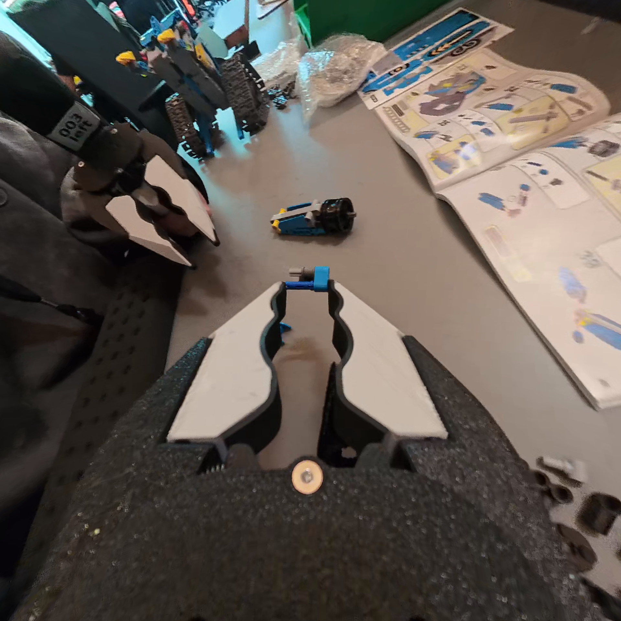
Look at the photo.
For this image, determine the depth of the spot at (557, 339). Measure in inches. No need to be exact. Roughly 6 in.
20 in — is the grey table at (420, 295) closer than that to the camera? Yes.
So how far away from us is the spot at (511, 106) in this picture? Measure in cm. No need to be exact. Roughly 22 cm.
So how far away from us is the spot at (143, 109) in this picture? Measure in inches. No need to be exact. Roughly 36 in.
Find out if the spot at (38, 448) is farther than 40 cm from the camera No.
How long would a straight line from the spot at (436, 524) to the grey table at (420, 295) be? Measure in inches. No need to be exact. Roughly 7 in.
